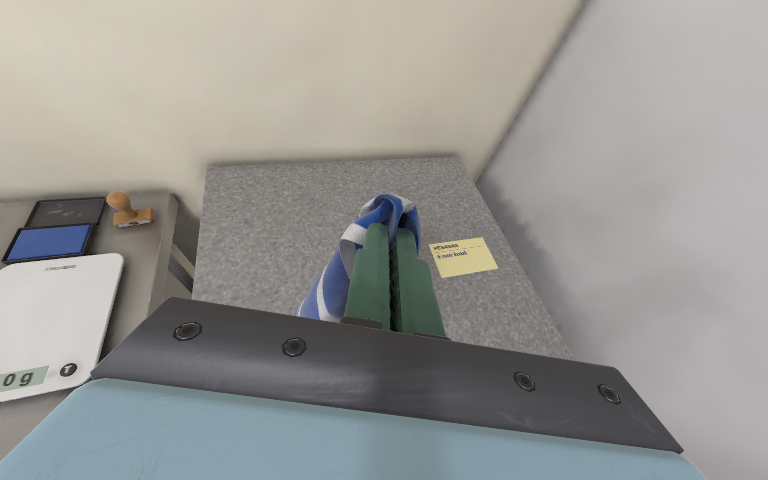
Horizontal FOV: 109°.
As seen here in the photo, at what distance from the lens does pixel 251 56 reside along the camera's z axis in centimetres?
44.3

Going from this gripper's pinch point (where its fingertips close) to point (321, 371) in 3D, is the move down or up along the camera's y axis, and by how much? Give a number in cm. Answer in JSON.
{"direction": "down", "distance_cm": 2.4}

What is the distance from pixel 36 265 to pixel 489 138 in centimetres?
94.8

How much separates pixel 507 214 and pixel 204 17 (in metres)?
0.73

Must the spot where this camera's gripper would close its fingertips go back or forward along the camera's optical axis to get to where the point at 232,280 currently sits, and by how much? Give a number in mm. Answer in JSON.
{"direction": "forward", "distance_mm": 302}

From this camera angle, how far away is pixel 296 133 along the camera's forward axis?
575mm

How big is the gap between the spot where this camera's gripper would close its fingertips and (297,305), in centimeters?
34.6

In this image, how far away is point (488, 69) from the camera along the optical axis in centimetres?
56.3

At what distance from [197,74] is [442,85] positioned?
43.9cm

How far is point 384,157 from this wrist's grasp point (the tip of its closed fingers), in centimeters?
57.4

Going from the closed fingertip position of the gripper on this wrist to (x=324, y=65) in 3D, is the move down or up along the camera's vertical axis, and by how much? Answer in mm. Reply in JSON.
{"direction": "up", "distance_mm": 303}

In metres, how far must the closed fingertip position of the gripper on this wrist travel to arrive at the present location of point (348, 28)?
0.45

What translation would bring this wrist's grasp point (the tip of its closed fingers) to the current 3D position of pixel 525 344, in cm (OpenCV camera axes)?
(24.2, 17.9, 32.5)

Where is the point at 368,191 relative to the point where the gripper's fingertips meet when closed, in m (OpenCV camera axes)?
(-0.037, -0.109, 0.464)

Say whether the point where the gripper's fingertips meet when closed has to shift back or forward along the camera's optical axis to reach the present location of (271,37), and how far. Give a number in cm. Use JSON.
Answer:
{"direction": "forward", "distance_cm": 27.6}

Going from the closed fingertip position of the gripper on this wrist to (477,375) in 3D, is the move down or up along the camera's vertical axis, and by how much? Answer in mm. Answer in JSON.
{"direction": "down", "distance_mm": 28}

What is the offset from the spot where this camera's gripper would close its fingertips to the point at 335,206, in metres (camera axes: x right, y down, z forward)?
(-0.103, -0.071, 0.424)

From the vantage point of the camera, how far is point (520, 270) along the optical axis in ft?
1.85

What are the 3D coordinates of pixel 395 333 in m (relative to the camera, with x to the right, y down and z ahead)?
(0.003, 0.022, 0.066)

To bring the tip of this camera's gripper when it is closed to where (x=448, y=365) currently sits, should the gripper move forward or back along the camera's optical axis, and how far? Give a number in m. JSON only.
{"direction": "back", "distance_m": 0.092}
